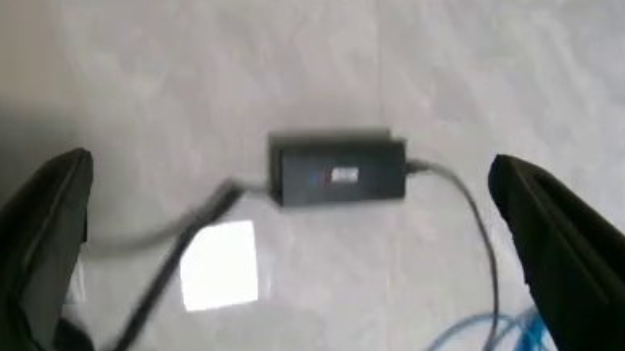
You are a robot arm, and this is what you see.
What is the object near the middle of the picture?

It is a black power adapter with a cable at each end.

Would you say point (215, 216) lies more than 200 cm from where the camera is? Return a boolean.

False

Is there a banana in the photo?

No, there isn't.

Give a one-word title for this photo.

Adapter

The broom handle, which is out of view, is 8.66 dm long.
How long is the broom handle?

The broom handle is 8.66 dm long.

